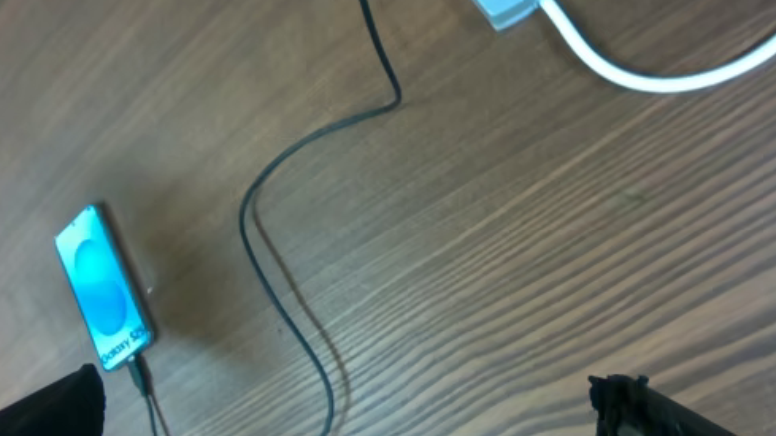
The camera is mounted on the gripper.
In a straight line, how far is the phone near (108,297) from the fingertips, in metres? Answer in a sentence.
Measured from the fingertips, the phone near (108,297) is 0.433 meters away.

